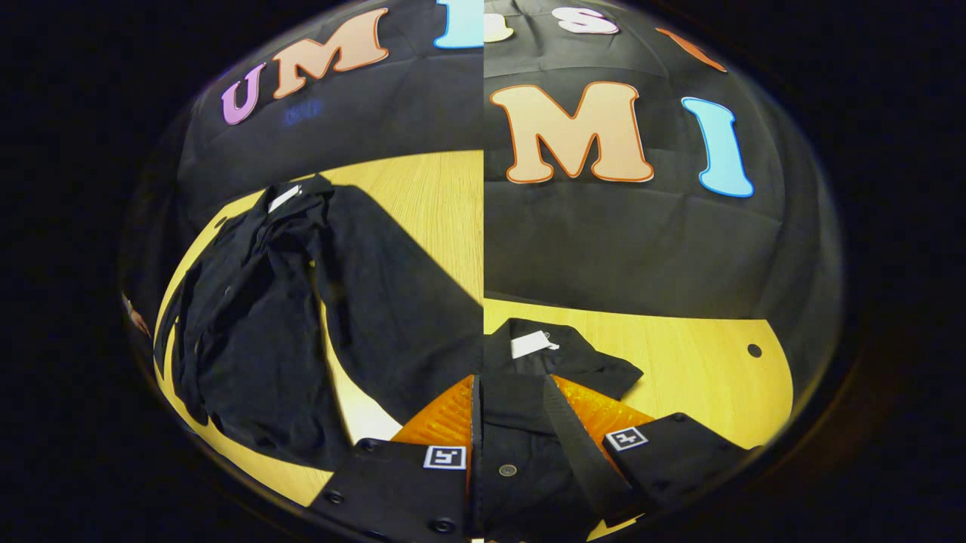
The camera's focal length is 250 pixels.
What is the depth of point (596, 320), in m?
0.50
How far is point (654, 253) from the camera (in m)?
0.46
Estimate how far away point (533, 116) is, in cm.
42.1
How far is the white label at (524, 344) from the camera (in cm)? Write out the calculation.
Actual span: about 7.5 cm
Edge pixels: (511, 348), (548, 339)
Apparent span = sqrt((548 - 511)^2 + (348 - 339)^2) = 38 px
Depth = focal length * actual span / apparent span = 250 * 7.5 / 38 = 49.3 cm
